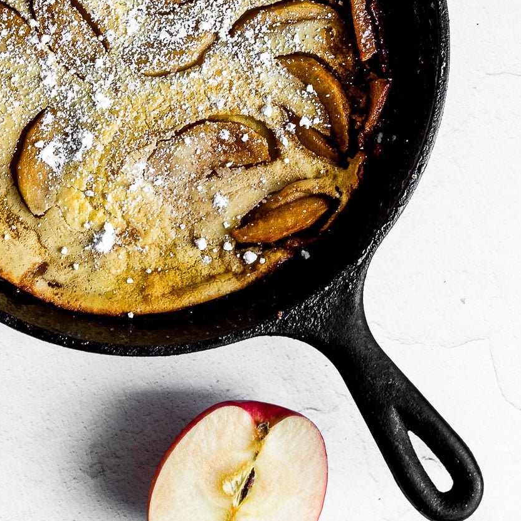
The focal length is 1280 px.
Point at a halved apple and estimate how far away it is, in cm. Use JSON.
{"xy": [239, 490], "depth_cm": 55.3}
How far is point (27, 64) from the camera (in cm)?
53.9
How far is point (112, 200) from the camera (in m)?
0.54
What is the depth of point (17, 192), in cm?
54.2
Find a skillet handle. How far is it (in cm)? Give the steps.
Pixel: (389, 401)
Edge pixels: (316, 296), (466, 518)
Size in pixels = √((466 − 316)² + (518 − 296)²) = 268 px
Physical size ≈ 11.1 cm
Depth = focal length × physical size / size in pixels = 1280 × 11.1 / 268 = 53.0 cm
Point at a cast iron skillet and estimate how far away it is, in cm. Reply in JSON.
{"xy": [387, 175], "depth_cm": 55.3}
